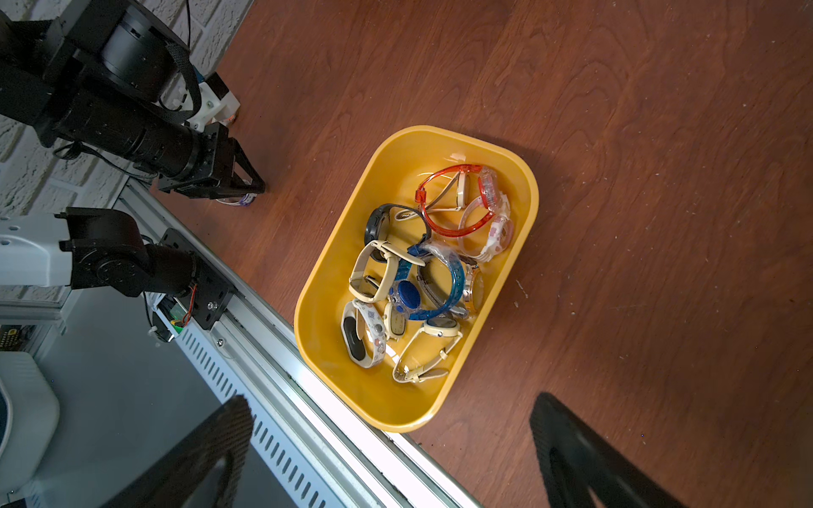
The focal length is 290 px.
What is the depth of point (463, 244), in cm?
29.7
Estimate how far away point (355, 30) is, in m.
0.428
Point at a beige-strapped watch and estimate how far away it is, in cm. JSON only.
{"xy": [441, 327], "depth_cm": 26.2}
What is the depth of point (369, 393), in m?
0.264
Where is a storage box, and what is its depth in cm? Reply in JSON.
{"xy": [421, 149], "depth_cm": 30.0}
